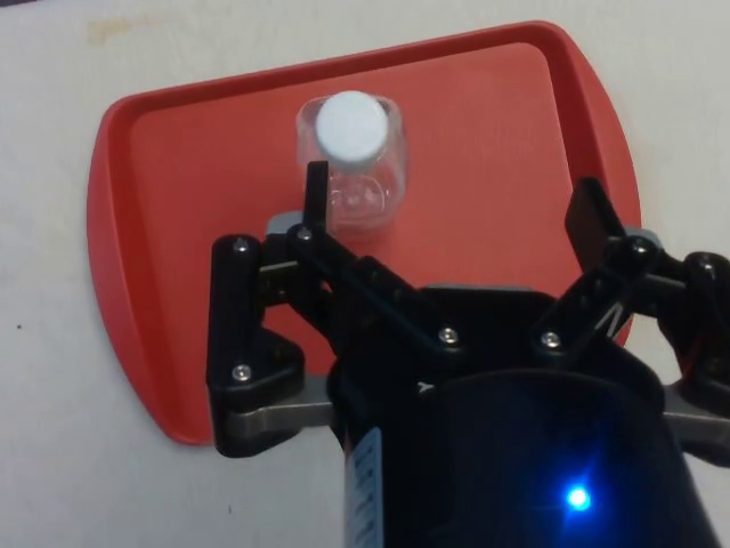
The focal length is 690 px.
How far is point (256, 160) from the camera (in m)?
0.525
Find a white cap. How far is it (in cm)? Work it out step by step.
Position in the image: (350, 126)
Endpoints: (351, 91), (351, 171)
Apparent span = 171 − 91 = 80 px
True span ≈ 3.5 cm
Depth = focal length × true span ÷ apparent span = 690 × 3.5 ÷ 80 = 30.2 cm
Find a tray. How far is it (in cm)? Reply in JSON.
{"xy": [510, 119], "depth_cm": 53.2}
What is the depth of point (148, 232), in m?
0.520
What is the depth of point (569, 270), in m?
0.530
